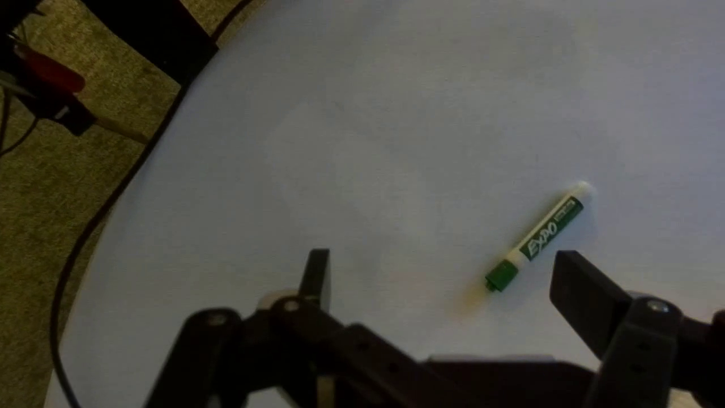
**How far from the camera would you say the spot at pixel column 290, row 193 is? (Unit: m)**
approx. 0.373 m

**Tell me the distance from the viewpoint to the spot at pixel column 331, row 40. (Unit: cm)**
approx. 38.0 cm

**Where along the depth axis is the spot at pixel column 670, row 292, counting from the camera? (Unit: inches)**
approx. 14.2 in

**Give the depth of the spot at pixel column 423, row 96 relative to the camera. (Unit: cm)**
approx. 37.7 cm

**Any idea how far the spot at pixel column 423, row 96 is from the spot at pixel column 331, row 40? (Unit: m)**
approx. 0.099 m

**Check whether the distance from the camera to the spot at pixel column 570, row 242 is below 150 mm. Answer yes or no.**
no

